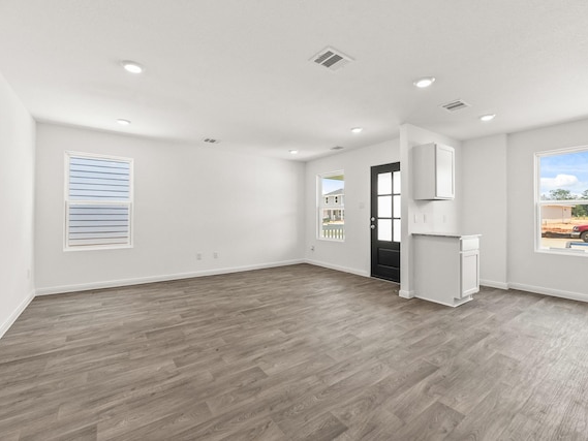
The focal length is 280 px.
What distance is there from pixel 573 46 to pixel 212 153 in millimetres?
5280

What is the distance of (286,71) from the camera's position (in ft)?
8.90

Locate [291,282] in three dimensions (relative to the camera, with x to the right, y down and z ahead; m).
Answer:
(-0.04, 1.12, 5.11)

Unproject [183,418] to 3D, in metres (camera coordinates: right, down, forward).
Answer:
(-0.66, 1.18, 1.68)

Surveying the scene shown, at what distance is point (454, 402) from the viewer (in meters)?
1.83

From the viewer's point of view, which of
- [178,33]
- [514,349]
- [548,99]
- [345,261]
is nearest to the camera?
[178,33]

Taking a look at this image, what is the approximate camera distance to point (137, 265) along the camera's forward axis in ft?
16.4

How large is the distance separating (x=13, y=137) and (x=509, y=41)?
4.98m

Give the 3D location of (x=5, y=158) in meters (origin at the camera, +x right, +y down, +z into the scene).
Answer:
(-3.00, -0.65, 2.97)

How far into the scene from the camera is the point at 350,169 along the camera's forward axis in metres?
6.03

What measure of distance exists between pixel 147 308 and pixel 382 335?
2.94 meters

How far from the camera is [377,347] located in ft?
8.49

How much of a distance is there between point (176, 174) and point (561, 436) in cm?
574

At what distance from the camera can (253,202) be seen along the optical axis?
252 inches

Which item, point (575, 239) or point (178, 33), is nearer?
point (178, 33)

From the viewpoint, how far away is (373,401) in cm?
184

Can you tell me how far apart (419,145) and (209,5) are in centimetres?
349

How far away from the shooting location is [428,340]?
273 cm

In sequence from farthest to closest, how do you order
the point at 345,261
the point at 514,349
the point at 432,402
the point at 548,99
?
the point at 345,261 → the point at 548,99 → the point at 514,349 → the point at 432,402

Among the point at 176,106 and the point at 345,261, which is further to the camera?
the point at 345,261

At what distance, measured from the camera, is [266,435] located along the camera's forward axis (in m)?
1.55

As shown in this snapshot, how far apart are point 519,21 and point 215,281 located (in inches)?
201

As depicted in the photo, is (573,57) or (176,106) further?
(176,106)
